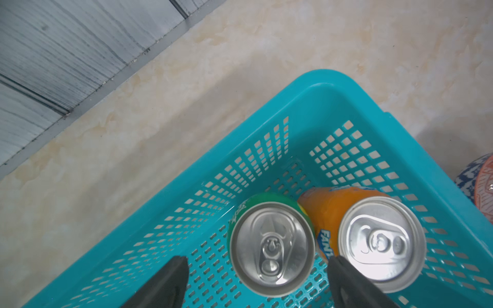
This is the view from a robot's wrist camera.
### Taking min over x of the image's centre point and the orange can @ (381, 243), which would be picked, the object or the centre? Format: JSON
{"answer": "the centre"}

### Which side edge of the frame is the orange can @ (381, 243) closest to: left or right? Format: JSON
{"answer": "right"}

